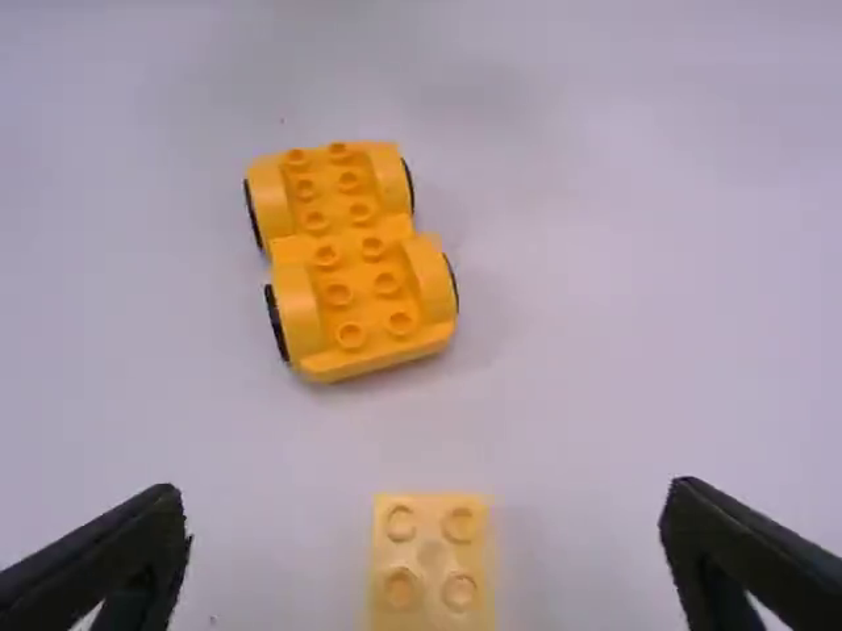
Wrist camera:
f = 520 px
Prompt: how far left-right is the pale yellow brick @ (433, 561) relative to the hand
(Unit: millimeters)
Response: Right by 2 millimeters.

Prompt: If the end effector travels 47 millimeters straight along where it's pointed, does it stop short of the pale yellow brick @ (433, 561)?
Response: No.

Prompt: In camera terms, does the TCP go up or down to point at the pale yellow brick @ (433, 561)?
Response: Down.

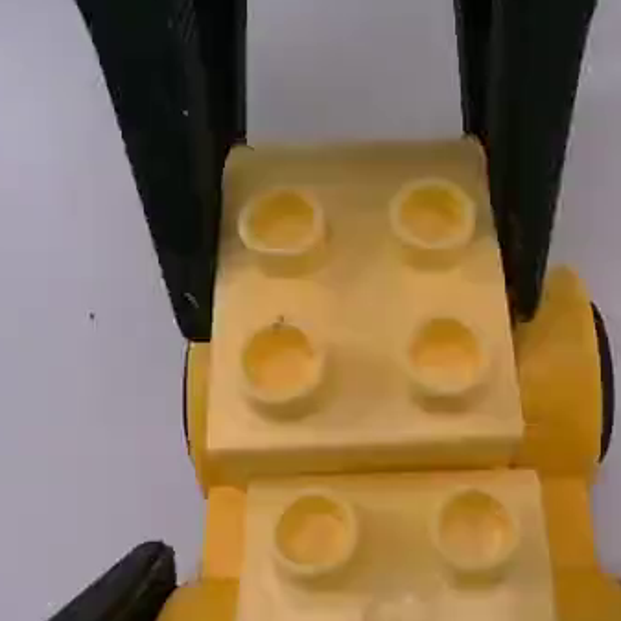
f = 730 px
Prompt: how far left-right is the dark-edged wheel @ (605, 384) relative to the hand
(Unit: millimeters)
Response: Right by 28 millimeters.

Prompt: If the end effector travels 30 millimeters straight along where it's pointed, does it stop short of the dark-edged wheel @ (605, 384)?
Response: No.

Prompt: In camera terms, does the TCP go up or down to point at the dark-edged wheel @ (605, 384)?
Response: Up.

